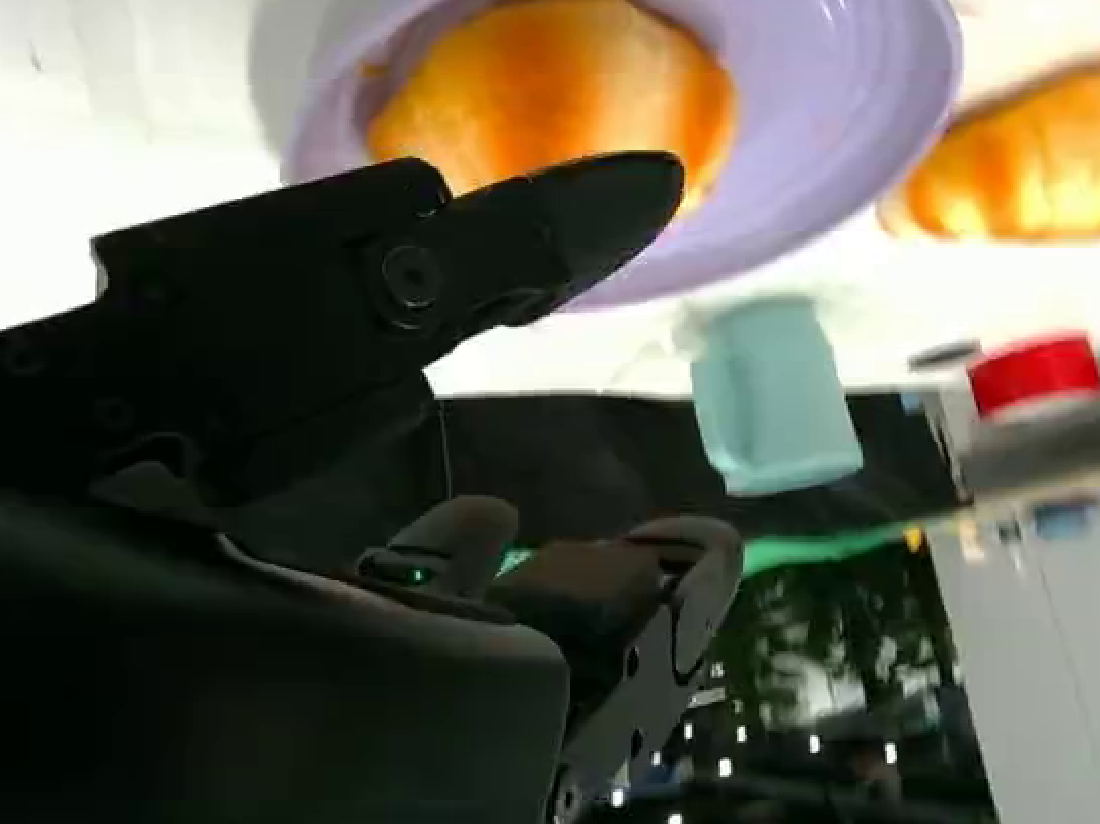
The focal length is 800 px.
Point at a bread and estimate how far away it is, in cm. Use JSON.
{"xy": [553, 78], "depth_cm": 18.7}
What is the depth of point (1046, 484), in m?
2.003
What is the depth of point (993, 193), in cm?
28.0
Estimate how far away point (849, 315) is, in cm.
49.1
